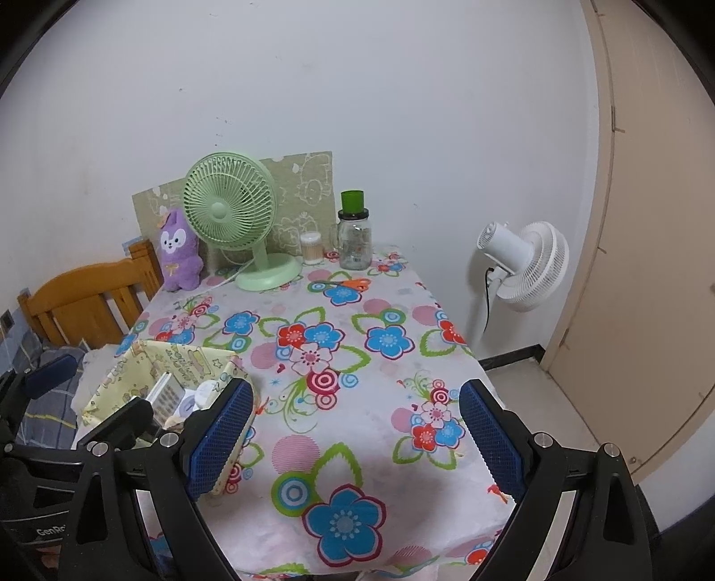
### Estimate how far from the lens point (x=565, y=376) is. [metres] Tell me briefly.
Point (x=565, y=376) appears at a camera distance of 1.049 metres.

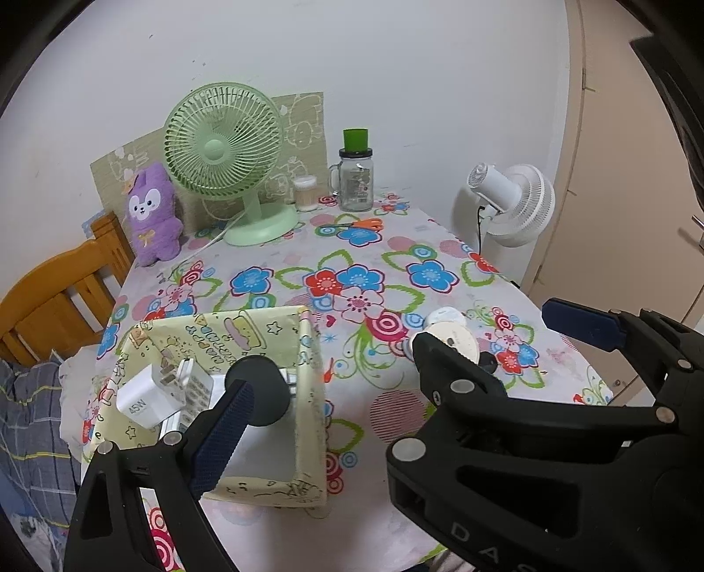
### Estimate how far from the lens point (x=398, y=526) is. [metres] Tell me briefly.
Point (x=398, y=526) appears at a camera distance of 0.172 metres.

